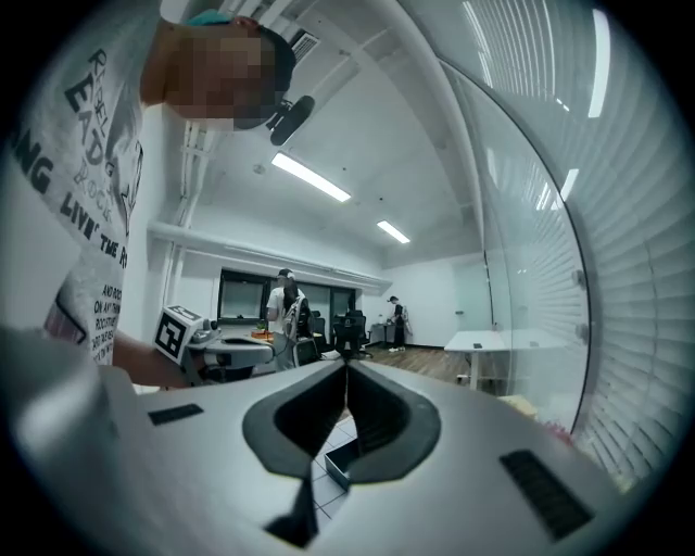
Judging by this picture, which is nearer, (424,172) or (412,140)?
(412,140)

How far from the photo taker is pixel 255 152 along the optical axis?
6.405ft

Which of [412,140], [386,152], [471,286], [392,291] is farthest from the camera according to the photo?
[392,291]

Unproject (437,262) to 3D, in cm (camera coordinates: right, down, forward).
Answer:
(251.6, -49.9, 442.4)

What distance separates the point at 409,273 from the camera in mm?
4971

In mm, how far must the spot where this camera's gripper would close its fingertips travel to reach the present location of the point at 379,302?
5515

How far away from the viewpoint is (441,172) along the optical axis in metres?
2.452

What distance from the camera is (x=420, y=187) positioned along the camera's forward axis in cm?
290.8

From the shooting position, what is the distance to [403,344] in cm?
448.4

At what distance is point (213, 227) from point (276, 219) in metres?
1.216

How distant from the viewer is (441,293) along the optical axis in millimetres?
4227

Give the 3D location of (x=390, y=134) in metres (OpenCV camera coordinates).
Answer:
(0.580, -2.110, 1.885)

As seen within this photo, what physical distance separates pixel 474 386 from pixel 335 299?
3676 millimetres

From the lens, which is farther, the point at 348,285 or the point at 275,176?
the point at 348,285

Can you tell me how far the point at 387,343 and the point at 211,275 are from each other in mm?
5015

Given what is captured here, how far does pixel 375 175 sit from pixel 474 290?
3622mm

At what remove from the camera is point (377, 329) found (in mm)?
5152

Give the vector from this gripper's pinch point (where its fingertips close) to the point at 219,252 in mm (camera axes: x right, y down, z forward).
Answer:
(-2020, -473, 2036)

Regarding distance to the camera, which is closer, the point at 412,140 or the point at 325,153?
the point at 412,140

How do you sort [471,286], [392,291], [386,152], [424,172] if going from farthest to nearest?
[392,291] → [471,286] → [424,172] → [386,152]

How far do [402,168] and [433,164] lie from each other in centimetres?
56.0

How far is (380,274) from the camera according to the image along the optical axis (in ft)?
18.160

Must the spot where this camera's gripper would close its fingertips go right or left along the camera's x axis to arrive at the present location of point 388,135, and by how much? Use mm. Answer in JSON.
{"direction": "right", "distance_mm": 558}

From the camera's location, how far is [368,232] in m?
4.695

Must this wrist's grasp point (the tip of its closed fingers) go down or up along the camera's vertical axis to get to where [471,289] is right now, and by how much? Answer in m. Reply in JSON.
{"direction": "down", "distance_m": 0.205}

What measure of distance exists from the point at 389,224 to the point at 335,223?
152.1cm

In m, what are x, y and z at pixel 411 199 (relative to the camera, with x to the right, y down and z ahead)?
(1.339, -1.772, 3.291)
